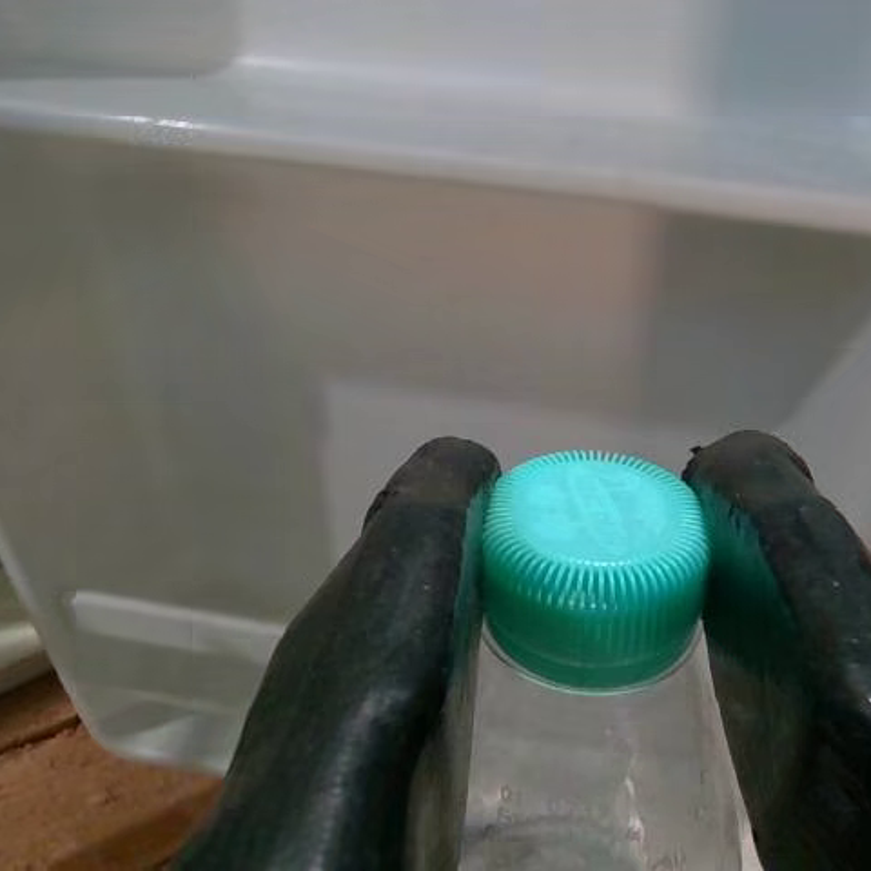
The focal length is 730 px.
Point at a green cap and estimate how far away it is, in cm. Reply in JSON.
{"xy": [596, 536], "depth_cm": 8.4}
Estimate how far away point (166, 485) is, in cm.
35.7
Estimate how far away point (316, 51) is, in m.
0.25
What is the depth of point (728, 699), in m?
0.09
